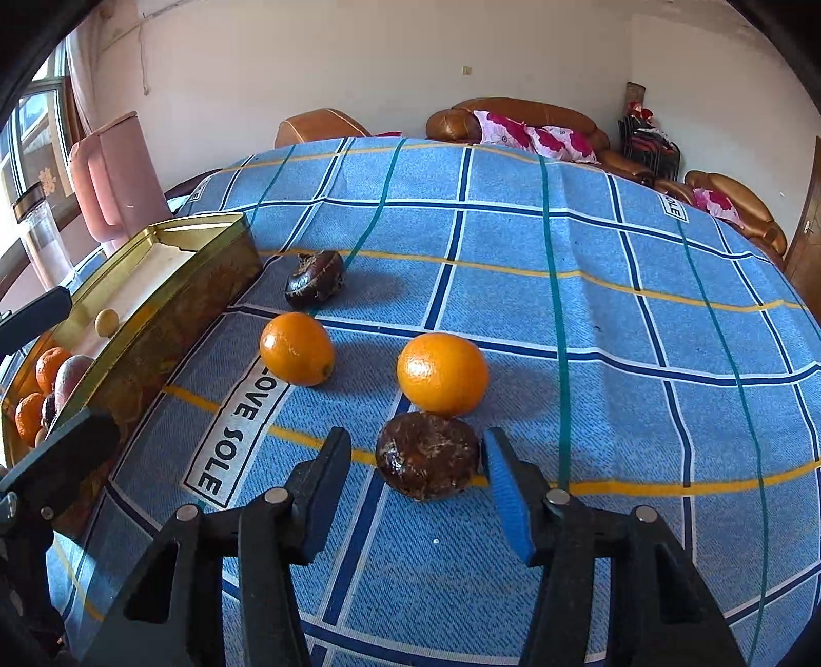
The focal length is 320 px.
Question: width of the dark round fruit at pixel column 426, row 454, in centimeters? Answer in a sentence.
Answer: A grasp on the dark round fruit at pixel column 426, row 454 requires a jaw opening of about 3.9 cm.

Question: which one is more distant the cloth at pixel column 449, row 235 or the dark round fruit at pixel column 426, row 454
Answer in a sentence.
Answer: Of the cloth at pixel column 449, row 235 and the dark round fruit at pixel column 426, row 454, the camera is farther from the cloth.

